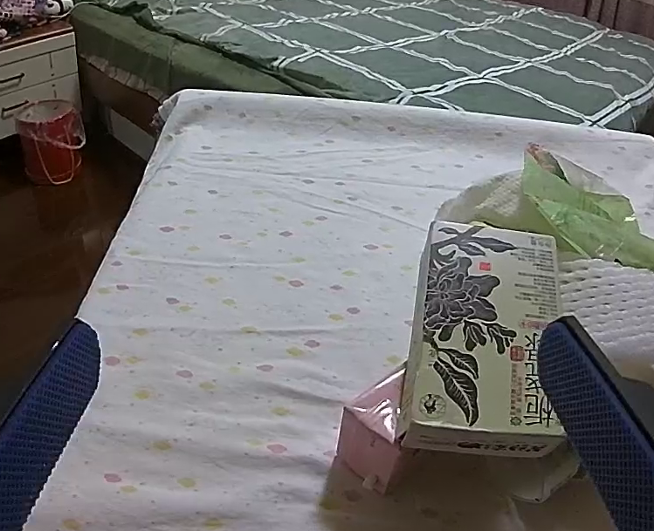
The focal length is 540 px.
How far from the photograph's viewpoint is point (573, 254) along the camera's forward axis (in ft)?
1.01

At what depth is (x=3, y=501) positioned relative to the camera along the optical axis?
2.69 inches

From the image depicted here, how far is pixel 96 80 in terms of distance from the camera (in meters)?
1.83

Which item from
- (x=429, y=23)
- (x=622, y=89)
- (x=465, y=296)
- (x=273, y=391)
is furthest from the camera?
(x=429, y=23)

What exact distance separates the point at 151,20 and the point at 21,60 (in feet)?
1.79

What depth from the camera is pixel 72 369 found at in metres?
0.10

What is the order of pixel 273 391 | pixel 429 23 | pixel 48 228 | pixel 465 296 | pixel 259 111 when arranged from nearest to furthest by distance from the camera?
pixel 465 296 < pixel 273 391 < pixel 259 111 < pixel 48 228 < pixel 429 23

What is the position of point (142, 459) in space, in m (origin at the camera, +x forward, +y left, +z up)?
(0.277, 0.101, -0.113)

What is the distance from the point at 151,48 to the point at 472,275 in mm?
1584

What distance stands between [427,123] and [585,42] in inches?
65.86

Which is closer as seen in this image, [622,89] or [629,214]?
[629,214]

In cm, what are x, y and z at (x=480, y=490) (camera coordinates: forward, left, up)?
(28.0, -8.7, -13.1)

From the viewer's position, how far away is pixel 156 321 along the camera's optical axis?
1.186 feet

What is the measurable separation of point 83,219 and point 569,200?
1.64m

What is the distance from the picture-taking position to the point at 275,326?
0.37 m

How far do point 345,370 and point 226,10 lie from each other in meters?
1.75

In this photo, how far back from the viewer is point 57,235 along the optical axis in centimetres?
158.1

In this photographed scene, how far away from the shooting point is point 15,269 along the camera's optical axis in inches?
56.67

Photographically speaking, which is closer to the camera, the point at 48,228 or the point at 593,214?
the point at 593,214

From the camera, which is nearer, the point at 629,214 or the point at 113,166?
the point at 629,214

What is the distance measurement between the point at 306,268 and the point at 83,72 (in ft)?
6.23

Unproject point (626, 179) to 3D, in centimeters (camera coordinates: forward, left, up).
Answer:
(56.3, -35.8, 9.0)

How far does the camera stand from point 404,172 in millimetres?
544
